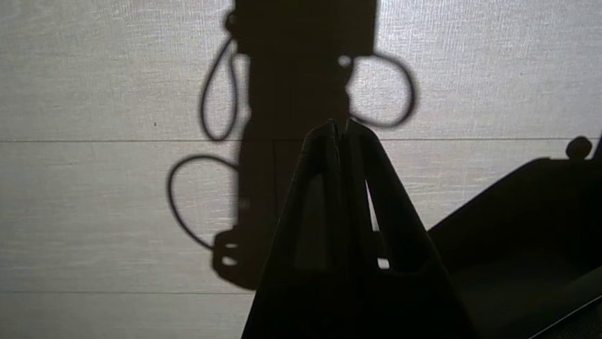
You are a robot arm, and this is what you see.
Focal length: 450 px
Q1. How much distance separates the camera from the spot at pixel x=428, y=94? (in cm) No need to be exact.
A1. 44 cm

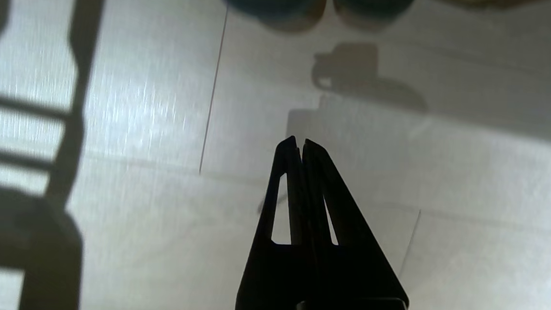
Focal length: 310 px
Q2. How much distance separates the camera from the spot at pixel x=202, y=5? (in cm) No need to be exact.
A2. 32 cm

